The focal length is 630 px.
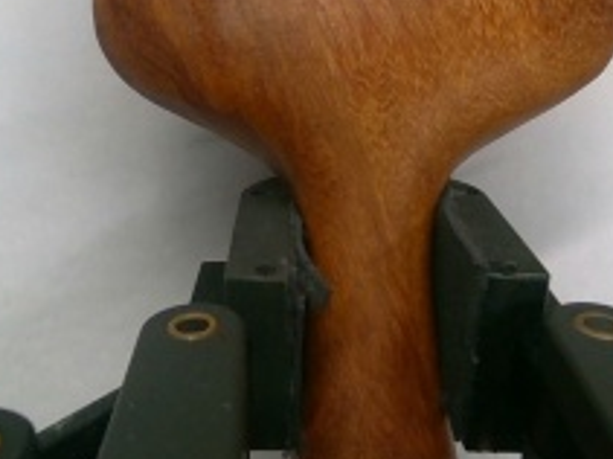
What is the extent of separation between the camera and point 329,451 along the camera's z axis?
0.266 feet

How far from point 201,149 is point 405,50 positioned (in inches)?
2.66

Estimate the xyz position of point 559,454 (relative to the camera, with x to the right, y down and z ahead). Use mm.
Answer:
(27, 25, 69)

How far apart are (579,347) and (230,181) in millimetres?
87

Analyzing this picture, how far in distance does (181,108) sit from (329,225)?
1.11 inches

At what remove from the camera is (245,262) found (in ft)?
0.251

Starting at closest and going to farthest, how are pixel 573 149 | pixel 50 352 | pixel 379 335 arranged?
pixel 379 335 < pixel 50 352 < pixel 573 149

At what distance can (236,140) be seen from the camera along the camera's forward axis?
0.093 metres

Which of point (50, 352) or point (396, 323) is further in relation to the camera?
point (50, 352)

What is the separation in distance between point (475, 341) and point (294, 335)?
0.022 metres

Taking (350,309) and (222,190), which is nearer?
(350,309)

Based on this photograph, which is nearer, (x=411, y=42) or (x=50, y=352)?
(x=411, y=42)

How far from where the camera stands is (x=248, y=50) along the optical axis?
85 mm

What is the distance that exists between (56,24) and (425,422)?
13.0 centimetres

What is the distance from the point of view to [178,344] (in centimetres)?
6.8

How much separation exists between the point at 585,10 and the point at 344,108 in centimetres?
3.8

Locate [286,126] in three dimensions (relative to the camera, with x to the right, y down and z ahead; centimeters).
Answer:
(-0.3, -1.4, 8.6)

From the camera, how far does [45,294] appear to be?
0.128 metres

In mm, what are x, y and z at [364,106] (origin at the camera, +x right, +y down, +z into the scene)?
(8, -17, 85)

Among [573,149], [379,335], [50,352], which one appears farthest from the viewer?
[573,149]

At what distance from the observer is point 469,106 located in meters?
0.087

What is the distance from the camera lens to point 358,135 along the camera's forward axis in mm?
85

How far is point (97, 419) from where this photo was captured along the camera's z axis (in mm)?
68
